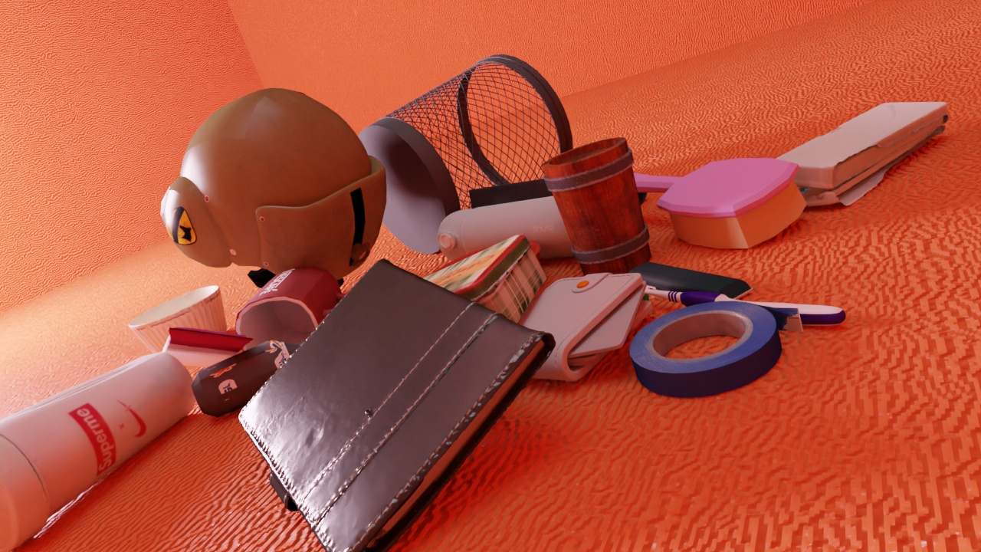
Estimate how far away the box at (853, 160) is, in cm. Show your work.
Edges: (797, 185), (947, 108)
Physical span across the line of sight ≈ 15.9 cm
Span in the image = √((947 − 797)² + (185 − 108)²) = 169 px
Focal length ≈ 700 px
Distance from the camera = focal length × physical span / span in the image = 700 × 15.9 / 169 = 65.9 cm
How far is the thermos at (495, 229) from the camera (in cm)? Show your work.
Edges: (438, 244), (564, 225)
Physical span across the line of sight ≈ 14.1 cm
Span in the image = √((564 − 438)² + (244 − 225)²) = 127 px
Distance from the camera = focal length × physical span / span in the image = 700 × 14.1 / 127 = 77.7 cm
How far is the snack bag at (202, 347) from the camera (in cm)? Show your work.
Edges: (168, 332), (252, 341)
Physical span across the line of sight ≈ 8.2 cm
Span in the image = √((252 − 168)² + (341 − 332)²) = 84 px
Distance from the camera = focal length × physical span / span in the image = 700 × 8.2 / 84 = 68.3 cm
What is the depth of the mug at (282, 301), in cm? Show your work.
Edges: (326, 271), (254, 344)
Physical span across the line of sight ≈ 10.5 cm
Span in the image = √((326 − 254)² + (344 − 271)²) = 103 px
Distance from the camera = focal length × physical span / span in the image = 700 × 10.5 / 103 = 71.4 cm
